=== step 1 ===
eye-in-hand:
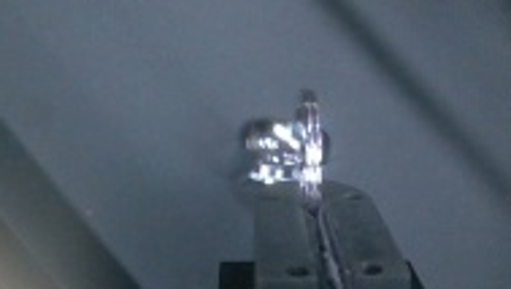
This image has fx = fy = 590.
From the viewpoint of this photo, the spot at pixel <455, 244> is sixteen centimetres away.
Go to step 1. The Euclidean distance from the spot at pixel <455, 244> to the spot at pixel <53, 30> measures twelve centimetres.
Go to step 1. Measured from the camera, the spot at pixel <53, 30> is sixteen centimetres away.
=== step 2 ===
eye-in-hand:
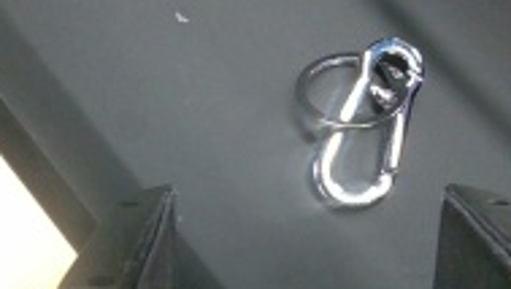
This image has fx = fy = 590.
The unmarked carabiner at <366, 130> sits seventeen centimetres from the camera.
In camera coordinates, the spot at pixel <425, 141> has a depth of seventeen centimetres.
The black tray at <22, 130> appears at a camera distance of seventeen centimetres.
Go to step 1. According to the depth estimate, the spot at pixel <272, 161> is sixteen centimetres from the camera.
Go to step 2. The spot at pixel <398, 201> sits seventeen centimetres from the camera.
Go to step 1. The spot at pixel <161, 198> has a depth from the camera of sixteen centimetres.
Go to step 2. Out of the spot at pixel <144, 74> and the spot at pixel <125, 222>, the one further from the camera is the spot at pixel <144, 74>.
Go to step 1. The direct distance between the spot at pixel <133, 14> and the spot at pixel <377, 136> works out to seven centimetres.
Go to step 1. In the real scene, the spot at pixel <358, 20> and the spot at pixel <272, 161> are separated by five centimetres, point to point.
